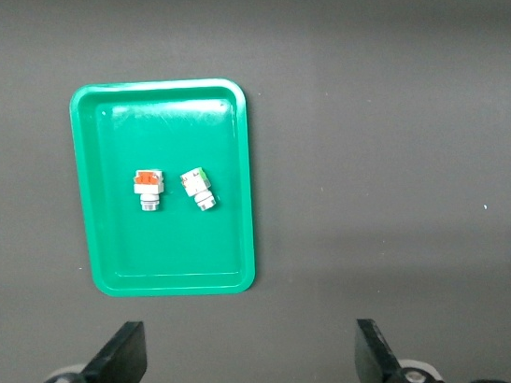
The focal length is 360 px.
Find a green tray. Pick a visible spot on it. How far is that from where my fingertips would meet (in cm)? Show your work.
Where the fingertips would meet: pixel (251, 344), depth ≈ 16.4 cm
Green tray: pixel (171, 126), depth ≈ 56.5 cm
Forward = object depth - fingertip depth = 56.5 - 16.4 = 40.1 cm
Right of the fingertips ≈ -15.1 cm
Down from the fingertips ≈ -18.9 cm
Straight-line distance = √(forward² + right² + down²) = √(40.1² + (-15.1)² + (-18.9)²) = 46.8 cm
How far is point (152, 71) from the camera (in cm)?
55.2
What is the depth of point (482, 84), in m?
0.542
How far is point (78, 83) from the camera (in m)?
0.558
